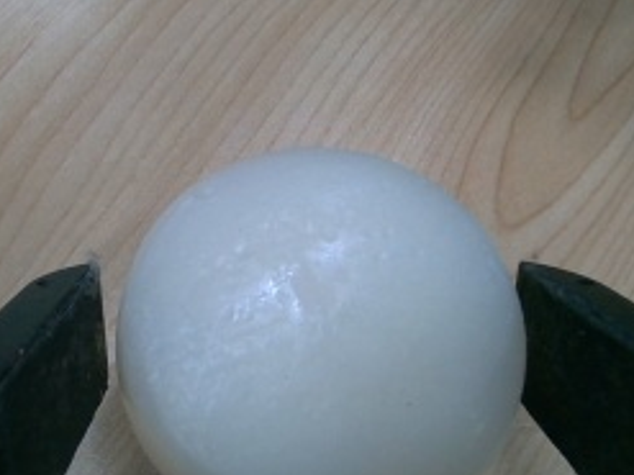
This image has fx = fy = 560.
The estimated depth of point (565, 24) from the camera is 17 cm.
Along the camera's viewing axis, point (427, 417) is 7 cm out.
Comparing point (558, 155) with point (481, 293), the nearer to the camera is point (481, 293).
